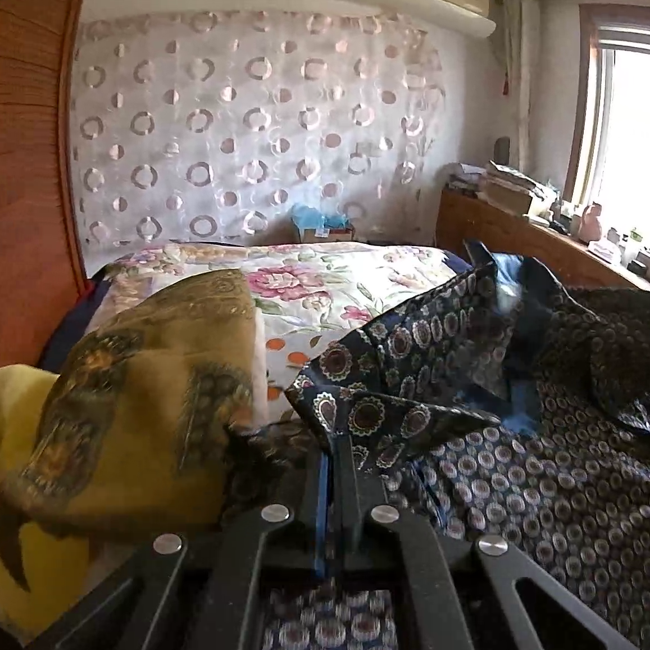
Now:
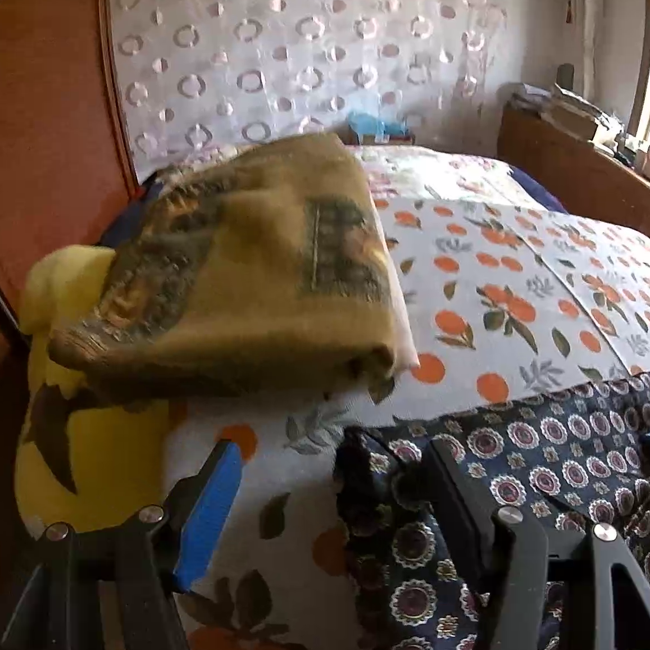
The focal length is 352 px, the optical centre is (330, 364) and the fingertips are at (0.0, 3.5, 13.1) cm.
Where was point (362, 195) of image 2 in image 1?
[244, 354]
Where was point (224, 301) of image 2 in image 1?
[119, 473]
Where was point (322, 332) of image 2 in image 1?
[184, 508]
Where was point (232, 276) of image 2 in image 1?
[127, 447]
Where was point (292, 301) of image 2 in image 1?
[167, 478]
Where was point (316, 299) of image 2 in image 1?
[183, 477]
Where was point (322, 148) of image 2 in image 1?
[220, 295]
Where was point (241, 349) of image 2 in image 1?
[130, 517]
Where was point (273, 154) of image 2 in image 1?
[178, 302]
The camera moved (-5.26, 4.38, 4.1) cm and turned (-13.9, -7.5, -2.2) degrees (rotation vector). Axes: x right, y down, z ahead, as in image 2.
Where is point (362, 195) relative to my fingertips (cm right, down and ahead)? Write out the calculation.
In image 1: (244, 354)
Lens distortion: too large to triangulate
Depth by eye ≈ 21.7 cm
Right of the camera ≈ 2.1 cm
Down from the camera ≈ -11.4 cm
Offset = (right, down, depth) - fingertips = (2.1, -11.4, 21.7) - (0.0, 3.5, 13.1) = (2.1, -14.9, 8.6) cm
Between the fingers? no
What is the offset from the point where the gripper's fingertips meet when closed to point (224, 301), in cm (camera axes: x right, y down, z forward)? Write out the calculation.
In image 1: (119, 473)
Lens distortion: too large to triangulate
Depth by eye ≈ 15.9 cm
Right of the camera ≈ -5.0 cm
Down from the camera ≈ -3.0 cm
Offset = (right, down, depth) - fingertips = (-5.0, -3.0, 15.9) - (0.0, 3.5, 13.1) = (-5.0, -6.5, 2.8) cm
Between the fingers? no
